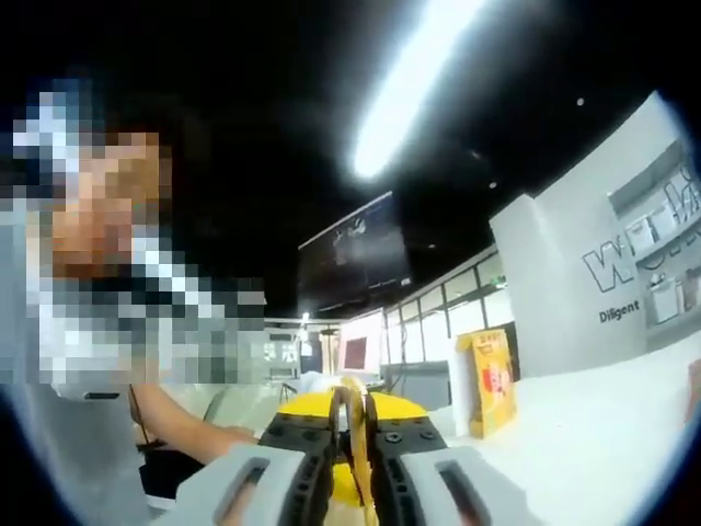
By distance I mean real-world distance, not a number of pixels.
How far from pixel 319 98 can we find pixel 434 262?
3.104 m

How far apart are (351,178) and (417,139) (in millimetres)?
777

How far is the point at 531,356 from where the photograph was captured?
187.2cm

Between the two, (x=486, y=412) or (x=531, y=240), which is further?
(x=531, y=240)

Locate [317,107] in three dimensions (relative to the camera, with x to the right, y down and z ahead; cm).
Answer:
(-30.4, -142.2, 146.1)

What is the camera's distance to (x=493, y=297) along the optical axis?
3.095 metres

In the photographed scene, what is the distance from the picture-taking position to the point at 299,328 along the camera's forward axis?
15.959 ft

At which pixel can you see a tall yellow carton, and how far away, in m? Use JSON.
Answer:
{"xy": [491, 381], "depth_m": 0.414}

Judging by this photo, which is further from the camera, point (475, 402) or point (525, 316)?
point (525, 316)

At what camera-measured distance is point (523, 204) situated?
2.090 meters

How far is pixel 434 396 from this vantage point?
327.8 centimetres

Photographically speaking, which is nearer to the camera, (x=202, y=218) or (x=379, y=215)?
(x=379, y=215)

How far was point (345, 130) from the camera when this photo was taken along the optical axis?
5.522 feet

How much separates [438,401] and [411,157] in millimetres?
3441

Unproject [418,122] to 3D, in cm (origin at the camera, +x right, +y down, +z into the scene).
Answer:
(57.9, -144.3, 164.6)

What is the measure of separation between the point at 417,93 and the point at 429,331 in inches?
163.66

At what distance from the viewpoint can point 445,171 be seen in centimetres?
214.0

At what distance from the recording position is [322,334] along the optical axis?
4990mm
